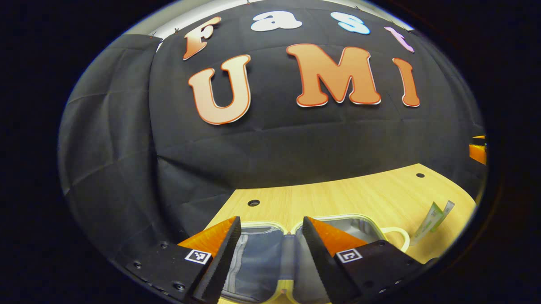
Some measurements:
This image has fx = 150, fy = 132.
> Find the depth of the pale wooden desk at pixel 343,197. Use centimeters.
51.5 centimeters.
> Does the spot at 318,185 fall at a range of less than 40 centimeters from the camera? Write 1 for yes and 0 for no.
0
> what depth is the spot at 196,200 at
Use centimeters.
73.1 centimeters.
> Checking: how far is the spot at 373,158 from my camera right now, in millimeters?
579 millimeters.
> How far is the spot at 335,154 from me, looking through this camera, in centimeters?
60.2 centimeters.
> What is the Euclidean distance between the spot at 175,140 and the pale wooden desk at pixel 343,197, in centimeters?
86.0 centimeters.
